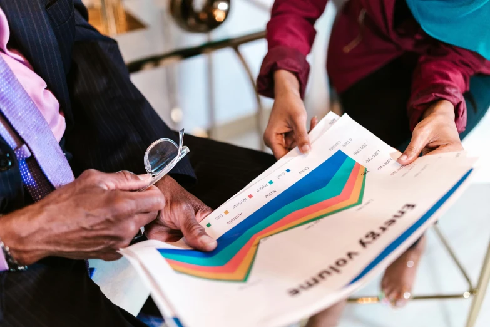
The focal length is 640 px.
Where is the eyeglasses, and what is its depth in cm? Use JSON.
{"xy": [162, 161], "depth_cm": 63.9}
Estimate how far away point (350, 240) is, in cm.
51.5
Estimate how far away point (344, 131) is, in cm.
65.5
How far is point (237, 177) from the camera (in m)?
0.739
